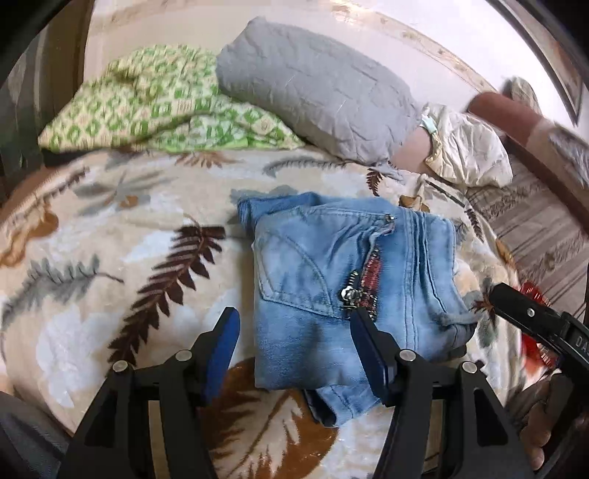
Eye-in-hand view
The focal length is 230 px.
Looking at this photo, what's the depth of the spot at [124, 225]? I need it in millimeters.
Approximately 219 millimetres.
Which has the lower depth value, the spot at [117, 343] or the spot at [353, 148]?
The spot at [117, 343].
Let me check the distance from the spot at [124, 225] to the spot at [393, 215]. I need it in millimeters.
Approximately 314 millimetres.
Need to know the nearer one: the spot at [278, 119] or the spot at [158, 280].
The spot at [158, 280].
